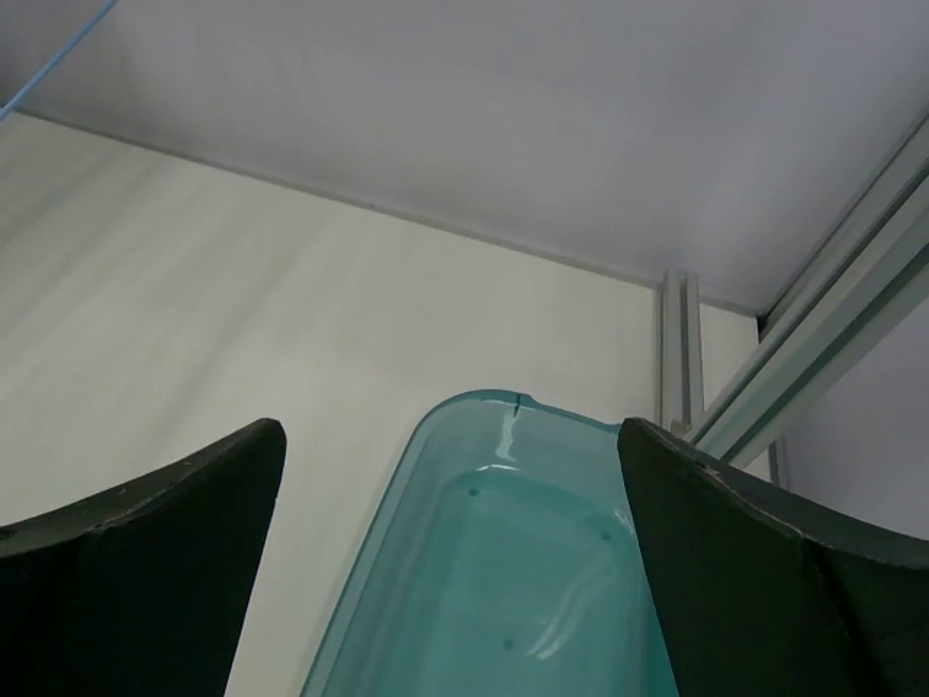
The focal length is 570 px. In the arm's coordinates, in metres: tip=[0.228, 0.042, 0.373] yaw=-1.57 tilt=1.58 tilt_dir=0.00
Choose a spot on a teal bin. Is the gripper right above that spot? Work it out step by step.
Teal bin: at (479, 405)
Going straight down, the gripper lands at: (395, 690)
Offset right in the picture ≈ 0.055 m
Offset up in the picture ≈ 0.207 m
Picture right, in the arm's axes = (cos(yaw), sin(yaw)) = (cos(-1.57), sin(-1.57)) = (0.001, -1.000)
Picture up, in the arm's axes = (-sin(yaw), cos(yaw)) = (1.000, 0.001)
Move = offset right × picture right + offset up × picture up = 0.055 × (0.001, -1.000) + 0.207 × (1.000, 0.001) = (0.207, -0.055) m
New position = tip + move = (0.228, 0.042) + (0.207, -0.055) = (0.435, -0.013) m
Length of the move = √(0.207² + (-0.055)²) = 0.214 m
Lined up (within 0.02 m)? 0.214 ≥ 0.02, so no
